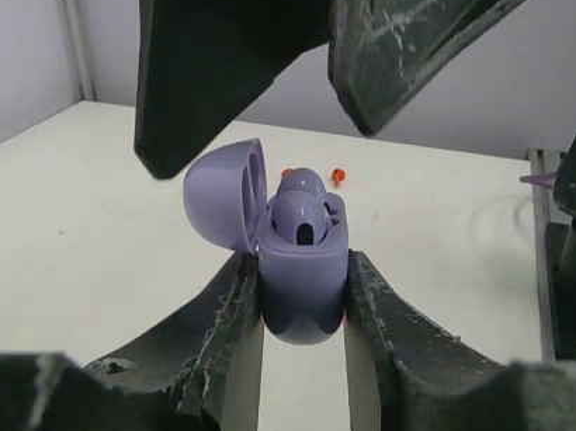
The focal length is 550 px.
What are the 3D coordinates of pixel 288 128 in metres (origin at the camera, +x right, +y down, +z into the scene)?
(0.002, -0.128, 0.809)

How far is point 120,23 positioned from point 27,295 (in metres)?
0.53

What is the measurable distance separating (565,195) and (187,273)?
0.34 metres

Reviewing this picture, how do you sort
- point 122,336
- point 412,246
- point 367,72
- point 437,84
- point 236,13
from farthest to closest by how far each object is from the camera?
point 437,84, point 412,246, point 122,336, point 236,13, point 367,72

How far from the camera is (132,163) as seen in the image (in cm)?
71.7

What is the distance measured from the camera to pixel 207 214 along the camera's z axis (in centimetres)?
12.3

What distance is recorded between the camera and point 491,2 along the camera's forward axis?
0.385ft

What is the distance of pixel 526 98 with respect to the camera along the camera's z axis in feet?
2.40

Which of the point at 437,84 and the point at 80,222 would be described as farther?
the point at 437,84

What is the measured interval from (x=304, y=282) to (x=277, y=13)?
112mm

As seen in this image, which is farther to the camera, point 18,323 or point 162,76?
point 18,323

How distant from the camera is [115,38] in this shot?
0.89m

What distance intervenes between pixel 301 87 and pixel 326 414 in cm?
54.2

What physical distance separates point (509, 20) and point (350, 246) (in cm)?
38.4

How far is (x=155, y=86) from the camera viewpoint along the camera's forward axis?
15.8 centimetres

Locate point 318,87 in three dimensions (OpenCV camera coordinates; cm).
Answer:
(4.5, -18.9, 80.6)

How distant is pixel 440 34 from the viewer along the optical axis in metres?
0.11

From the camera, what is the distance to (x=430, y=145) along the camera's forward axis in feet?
2.65

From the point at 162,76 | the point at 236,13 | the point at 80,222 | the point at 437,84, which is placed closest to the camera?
the point at 162,76

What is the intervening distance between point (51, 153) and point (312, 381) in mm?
517

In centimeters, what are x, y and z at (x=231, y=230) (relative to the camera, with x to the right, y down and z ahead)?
(-1.2, 0.3, 12.3)

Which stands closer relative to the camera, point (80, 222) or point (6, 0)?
point (80, 222)

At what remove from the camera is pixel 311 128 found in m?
0.84
